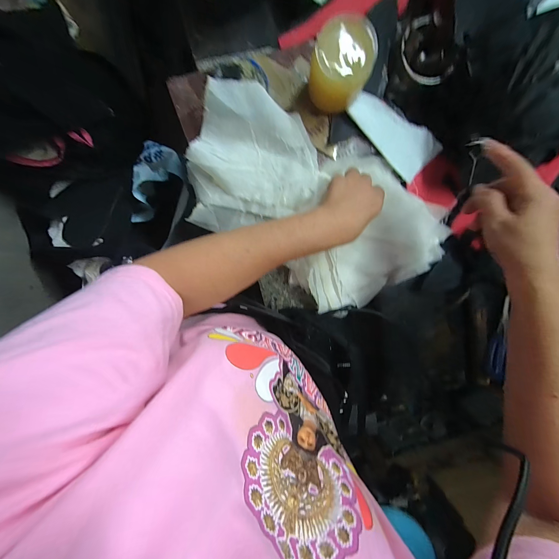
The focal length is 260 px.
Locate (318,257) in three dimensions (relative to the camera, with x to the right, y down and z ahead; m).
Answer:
(0.058, -0.032, 0.393)

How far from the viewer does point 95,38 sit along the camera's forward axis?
0.629m

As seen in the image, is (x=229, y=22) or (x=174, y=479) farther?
(x=229, y=22)

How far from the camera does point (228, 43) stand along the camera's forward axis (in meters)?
0.406

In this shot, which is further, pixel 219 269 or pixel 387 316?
pixel 387 316

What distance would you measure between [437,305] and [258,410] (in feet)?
1.324

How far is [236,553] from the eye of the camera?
5.25 inches

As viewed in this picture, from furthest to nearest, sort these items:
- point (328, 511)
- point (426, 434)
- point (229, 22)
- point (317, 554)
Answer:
point (426, 434), point (229, 22), point (328, 511), point (317, 554)

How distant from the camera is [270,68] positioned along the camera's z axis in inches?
14.83

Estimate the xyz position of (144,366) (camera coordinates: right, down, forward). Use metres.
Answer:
(-0.096, 0.062, 0.185)

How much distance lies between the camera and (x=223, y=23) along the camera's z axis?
402 millimetres

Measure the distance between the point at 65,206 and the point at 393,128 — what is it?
677 millimetres

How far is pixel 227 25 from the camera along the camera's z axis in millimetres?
404

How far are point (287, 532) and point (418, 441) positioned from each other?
975 mm

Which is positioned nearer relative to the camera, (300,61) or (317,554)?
(317,554)

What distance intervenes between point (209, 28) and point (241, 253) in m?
0.383

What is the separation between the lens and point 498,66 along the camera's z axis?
12.93 inches

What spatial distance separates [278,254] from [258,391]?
0.143 metres

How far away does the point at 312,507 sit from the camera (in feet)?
0.632

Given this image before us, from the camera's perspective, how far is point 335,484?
0.214 metres

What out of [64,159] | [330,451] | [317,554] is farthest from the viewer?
[64,159]

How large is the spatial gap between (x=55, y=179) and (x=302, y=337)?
62.6 cm

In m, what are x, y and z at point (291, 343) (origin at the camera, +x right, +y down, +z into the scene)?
(0.016, 0.087, 0.355)
